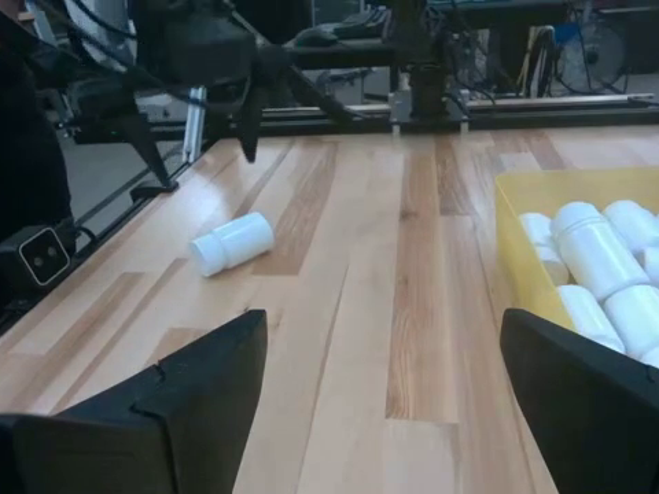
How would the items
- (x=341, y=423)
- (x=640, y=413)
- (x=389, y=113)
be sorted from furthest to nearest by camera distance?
(x=389, y=113) > (x=341, y=423) > (x=640, y=413)

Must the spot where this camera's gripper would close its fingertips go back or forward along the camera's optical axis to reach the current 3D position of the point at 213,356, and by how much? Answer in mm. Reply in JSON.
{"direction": "back", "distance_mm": 30}

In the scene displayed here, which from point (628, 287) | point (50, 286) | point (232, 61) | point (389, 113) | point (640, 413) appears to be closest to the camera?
point (640, 413)

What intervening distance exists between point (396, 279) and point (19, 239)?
0.336 metres

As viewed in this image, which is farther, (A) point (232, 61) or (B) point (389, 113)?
(B) point (389, 113)

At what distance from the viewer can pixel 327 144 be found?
2.300 ft

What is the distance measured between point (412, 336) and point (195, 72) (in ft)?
0.816

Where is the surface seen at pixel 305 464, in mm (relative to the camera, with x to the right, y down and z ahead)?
(-13, 122, 248)

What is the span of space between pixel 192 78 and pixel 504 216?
26.7 centimetres

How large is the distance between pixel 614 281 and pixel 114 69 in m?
0.387

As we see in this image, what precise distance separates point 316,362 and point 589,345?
247 mm

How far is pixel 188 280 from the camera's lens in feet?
1.358

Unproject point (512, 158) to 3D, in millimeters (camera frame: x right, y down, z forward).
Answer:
(247, -119, 592)

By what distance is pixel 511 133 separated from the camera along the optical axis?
2.213 ft

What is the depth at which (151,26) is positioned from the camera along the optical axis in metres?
0.323

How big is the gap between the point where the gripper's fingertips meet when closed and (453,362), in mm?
213

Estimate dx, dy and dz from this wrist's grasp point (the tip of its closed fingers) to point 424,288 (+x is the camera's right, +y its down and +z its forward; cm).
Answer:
(6.6, 1.6, 26.4)

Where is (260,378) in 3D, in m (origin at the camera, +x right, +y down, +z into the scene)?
(-0.015, 0.029, 0.100)

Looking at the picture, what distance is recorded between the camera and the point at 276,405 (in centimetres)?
28.5

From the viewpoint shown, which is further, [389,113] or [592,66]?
[592,66]

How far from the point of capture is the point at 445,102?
698mm

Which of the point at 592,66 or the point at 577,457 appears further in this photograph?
the point at 592,66

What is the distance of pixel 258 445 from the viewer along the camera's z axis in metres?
0.261

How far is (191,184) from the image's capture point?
608 mm

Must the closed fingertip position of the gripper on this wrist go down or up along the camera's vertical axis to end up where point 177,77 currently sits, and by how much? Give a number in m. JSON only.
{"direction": "up", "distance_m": 0.143}

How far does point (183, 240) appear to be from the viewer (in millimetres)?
479

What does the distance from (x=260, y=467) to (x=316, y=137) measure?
576 millimetres
